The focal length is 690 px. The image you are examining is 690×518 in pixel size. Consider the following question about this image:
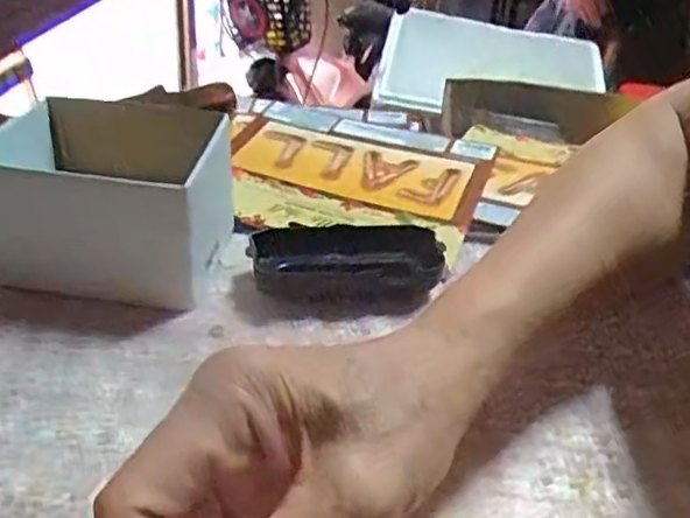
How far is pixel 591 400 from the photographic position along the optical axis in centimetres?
33.9

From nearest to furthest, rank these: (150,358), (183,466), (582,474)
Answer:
1. (183,466)
2. (582,474)
3. (150,358)

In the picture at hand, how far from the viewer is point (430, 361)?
23.1cm

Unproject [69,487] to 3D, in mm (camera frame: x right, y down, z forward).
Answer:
(-113, 93, 284)

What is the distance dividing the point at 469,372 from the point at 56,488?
17.5cm

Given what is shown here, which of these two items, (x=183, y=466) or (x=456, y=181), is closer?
(x=183, y=466)

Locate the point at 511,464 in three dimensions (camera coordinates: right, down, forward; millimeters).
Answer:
(73, 91, 305)

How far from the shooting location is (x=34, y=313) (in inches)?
14.40

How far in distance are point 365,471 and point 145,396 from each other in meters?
0.160

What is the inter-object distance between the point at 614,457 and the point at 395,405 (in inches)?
6.02

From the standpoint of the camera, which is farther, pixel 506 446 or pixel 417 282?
pixel 417 282

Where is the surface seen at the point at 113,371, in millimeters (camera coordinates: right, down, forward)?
(-114, 55, 340)

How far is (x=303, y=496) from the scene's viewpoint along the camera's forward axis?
0.664ft

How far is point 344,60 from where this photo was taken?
1.927 m

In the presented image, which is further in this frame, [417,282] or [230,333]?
[417,282]

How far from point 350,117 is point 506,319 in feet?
1.123

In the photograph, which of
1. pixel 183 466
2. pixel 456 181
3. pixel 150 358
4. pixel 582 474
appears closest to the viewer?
pixel 183 466

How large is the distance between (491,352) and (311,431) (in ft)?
0.249

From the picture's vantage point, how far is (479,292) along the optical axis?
0.276 m

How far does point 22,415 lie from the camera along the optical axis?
31.5 centimetres

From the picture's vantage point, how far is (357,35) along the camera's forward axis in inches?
73.64

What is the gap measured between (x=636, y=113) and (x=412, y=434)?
23.8 cm

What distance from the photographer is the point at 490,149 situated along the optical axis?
0.529 metres
